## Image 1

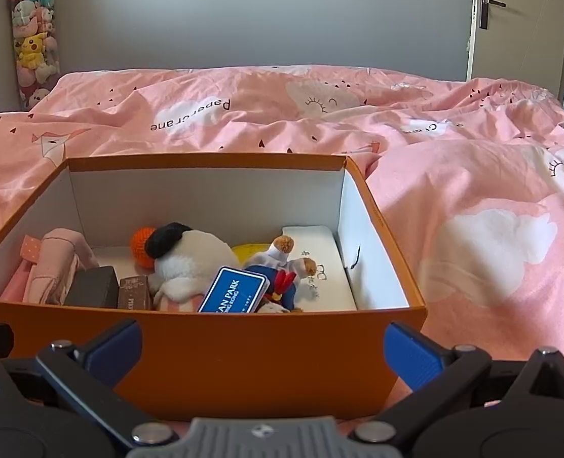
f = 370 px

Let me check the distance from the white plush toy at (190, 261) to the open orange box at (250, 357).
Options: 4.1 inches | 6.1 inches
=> 4.1 inches
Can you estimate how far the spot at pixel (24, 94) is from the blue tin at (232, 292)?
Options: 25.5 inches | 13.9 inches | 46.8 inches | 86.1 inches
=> 86.1 inches
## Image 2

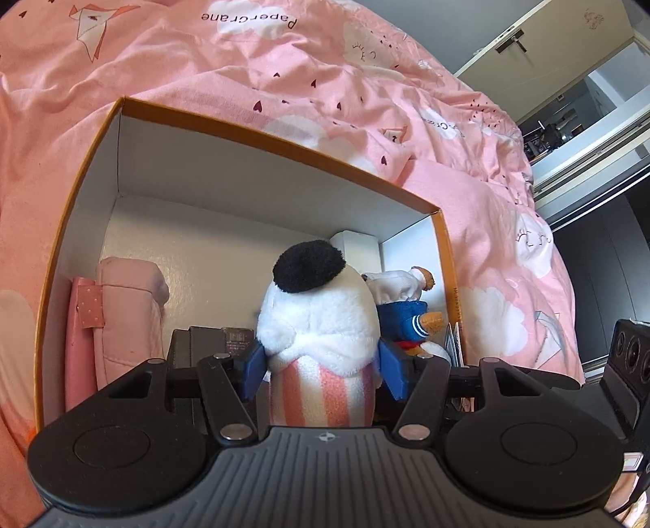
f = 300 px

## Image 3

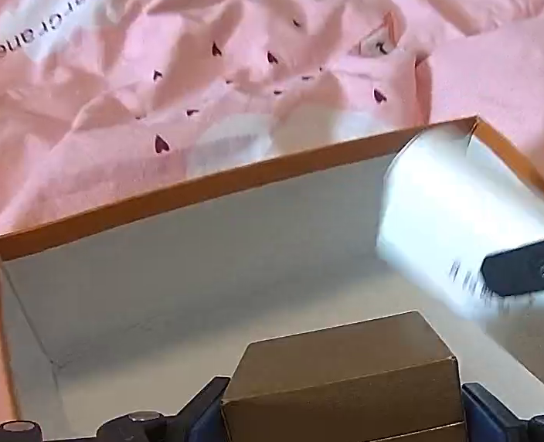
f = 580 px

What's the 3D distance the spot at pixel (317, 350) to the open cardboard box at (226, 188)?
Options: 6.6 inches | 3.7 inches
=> 6.6 inches
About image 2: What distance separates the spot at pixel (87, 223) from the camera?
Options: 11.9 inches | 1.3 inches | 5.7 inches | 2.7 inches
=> 5.7 inches
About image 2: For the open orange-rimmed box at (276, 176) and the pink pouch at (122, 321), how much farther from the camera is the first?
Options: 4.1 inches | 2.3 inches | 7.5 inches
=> 4.1 inches
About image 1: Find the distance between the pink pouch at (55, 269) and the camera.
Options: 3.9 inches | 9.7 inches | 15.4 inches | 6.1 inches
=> 9.7 inches
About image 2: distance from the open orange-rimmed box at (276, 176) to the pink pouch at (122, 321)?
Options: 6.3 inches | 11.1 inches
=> 6.3 inches
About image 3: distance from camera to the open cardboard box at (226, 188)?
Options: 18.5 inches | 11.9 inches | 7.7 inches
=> 11.9 inches
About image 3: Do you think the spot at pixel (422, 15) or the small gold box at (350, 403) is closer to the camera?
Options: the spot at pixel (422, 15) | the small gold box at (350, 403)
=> the small gold box at (350, 403)
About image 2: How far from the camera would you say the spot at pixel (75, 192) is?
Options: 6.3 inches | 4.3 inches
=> 4.3 inches
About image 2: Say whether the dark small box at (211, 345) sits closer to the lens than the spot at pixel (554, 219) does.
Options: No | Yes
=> Yes
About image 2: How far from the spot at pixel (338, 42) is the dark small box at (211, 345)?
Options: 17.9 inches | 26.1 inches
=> 26.1 inches
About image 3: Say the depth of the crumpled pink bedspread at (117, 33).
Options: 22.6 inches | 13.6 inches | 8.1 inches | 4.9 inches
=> 22.6 inches
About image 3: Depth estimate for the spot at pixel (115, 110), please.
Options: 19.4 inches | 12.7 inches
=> 19.4 inches
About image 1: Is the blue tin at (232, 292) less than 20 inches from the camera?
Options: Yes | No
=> Yes
